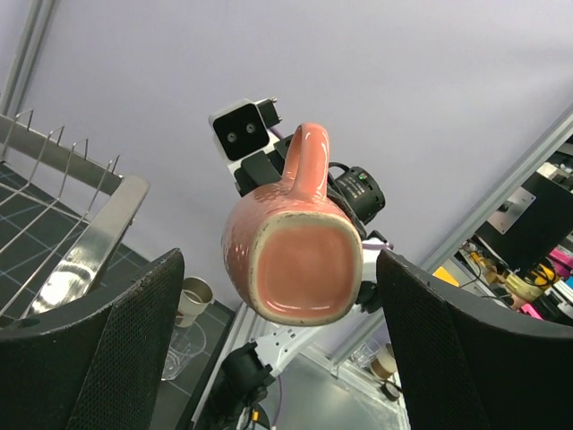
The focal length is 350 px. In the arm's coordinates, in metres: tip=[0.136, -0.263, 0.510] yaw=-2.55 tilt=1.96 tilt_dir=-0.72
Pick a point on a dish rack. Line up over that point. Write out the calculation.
Dish rack: at (56, 282)
Where the gripper would land: (279, 260)
Offset right in the picture ~ -0.084 m
Offset up in the picture ~ 0.029 m (as if seen from straight overhead; perspective puts the point's pixel below the landing spot)
Picture right, in the arm's axes = (cos(yaw), sin(yaw)) = (cos(-2.55), sin(-2.55)) = (-0.830, -0.558)
Picture up, in the arm's axes = (-sin(yaw), cos(yaw)) = (0.558, -0.830)
Move = offset right * picture right + offset up * picture up = -0.084 * (-0.830, -0.558) + 0.029 * (0.558, -0.830) = (0.086, 0.023) m
Target = tip + move = (0.136, -0.263) + (0.086, 0.023) = (0.222, -0.240) m
Length of the move = sqrt(0.086**2 + 0.023**2) = 0.089 m
Lined up before moving (within 0.02 m)? 0.089 >= 0.02, so no
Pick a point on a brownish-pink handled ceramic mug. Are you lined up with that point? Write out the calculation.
Brownish-pink handled ceramic mug: at (293, 246)
Where the gripper would land: (279, 260)
Offset right in the picture ~ -0.004 m
Offset up in the picture ~ -0.017 m (as if seen from straight overhead; perspective puts the point's pixel above the landing spot)
Picture right, in the arm's axes = (cos(yaw), sin(yaw)) = (cos(-2.55), sin(-2.55)) = (-0.830, -0.558)
Picture up, in the arm's axes = (-sin(yaw), cos(yaw)) = (0.558, -0.830)
Move = offset right * picture right + offset up * picture up = -0.004 * (-0.830, -0.558) + (-0.017) * (0.558, -0.830) = (-0.006, 0.016) m
Target = tip + move = (0.136, -0.263) + (-0.006, 0.016) = (0.130, -0.247) m
Length of the move = sqrt((-0.006)**2 + 0.016**2) = 0.017 m
Lined up (within 0.02 m)? 0.017 < 0.02, so yes
